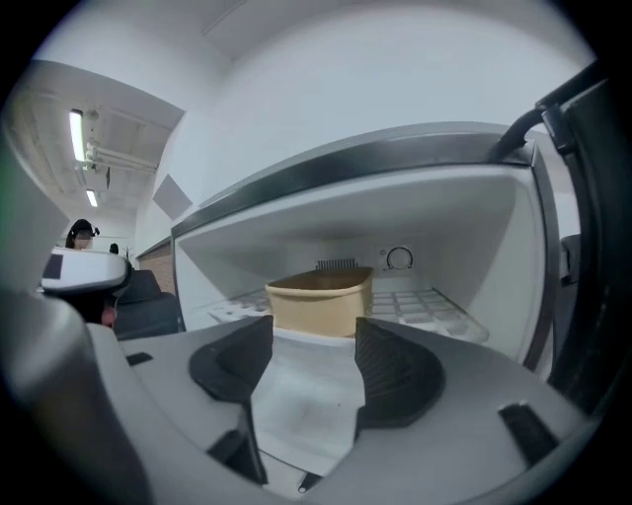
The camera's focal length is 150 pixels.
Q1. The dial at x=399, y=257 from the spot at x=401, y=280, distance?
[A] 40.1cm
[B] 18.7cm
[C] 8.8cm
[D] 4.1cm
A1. D

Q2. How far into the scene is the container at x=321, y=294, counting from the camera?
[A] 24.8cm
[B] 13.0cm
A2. B

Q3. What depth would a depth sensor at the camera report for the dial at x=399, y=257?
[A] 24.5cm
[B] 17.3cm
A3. A

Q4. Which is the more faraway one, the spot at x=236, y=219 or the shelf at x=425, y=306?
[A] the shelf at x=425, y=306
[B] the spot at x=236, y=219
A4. A

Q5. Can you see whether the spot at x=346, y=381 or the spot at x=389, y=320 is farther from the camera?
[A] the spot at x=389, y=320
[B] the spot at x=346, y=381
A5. B

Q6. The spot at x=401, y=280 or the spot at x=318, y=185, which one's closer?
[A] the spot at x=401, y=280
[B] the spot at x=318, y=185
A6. B

